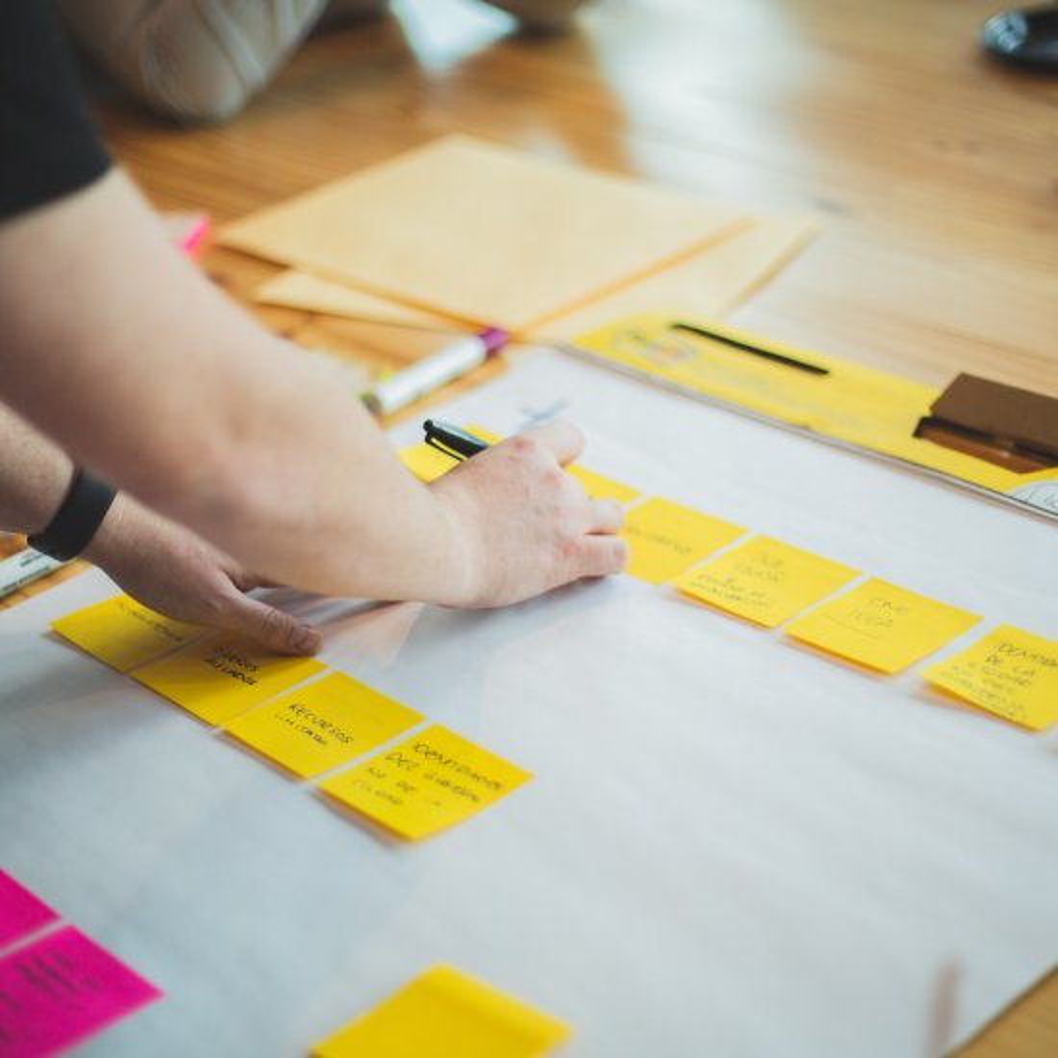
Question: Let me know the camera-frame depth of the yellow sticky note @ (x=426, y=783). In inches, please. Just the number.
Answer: 37.4

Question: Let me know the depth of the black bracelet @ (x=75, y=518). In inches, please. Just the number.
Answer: 41.0

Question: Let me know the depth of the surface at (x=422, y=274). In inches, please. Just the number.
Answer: 55.0

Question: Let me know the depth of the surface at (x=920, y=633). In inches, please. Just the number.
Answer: 40.0

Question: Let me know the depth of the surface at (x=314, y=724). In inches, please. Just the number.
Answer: 39.1

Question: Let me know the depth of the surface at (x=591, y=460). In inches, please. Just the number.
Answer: 46.5

